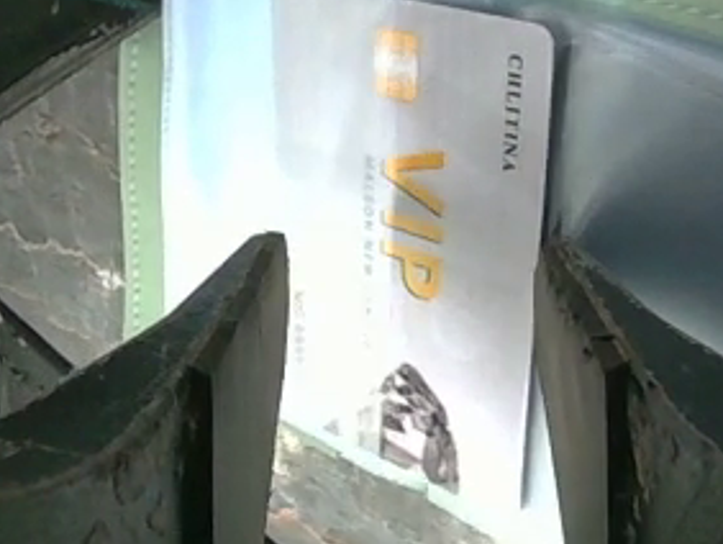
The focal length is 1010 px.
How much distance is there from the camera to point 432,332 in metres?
0.18

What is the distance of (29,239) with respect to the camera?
26.6 cm

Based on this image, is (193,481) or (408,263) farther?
(408,263)

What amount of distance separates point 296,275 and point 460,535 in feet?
0.19

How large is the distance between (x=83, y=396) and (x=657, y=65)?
3.48 inches

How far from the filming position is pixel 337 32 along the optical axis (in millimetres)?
169

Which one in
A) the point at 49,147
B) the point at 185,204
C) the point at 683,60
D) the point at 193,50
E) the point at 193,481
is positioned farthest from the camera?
the point at 49,147

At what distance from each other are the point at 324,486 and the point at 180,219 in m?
0.06

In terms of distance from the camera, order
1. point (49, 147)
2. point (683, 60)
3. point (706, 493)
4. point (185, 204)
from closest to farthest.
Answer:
point (706, 493) < point (683, 60) < point (185, 204) < point (49, 147)

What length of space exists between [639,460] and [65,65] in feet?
0.46

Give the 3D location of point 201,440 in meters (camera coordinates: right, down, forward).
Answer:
(-0.013, 0.014, 0.087)

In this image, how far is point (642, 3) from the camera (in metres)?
0.14

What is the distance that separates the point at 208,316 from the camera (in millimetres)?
115

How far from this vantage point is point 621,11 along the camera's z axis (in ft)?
0.45

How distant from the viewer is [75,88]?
0.751ft

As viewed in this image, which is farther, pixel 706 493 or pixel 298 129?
pixel 298 129

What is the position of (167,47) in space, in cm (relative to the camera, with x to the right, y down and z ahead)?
(-3.8, -4.5, 19.8)

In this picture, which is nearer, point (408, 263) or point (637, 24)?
point (637, 24)

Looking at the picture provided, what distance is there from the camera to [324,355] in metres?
0.20

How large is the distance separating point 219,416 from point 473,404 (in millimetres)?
88

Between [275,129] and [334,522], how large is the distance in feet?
0.29

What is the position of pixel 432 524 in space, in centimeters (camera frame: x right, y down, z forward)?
(1.4, 4.9, 20.5)

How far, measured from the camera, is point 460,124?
0.16m
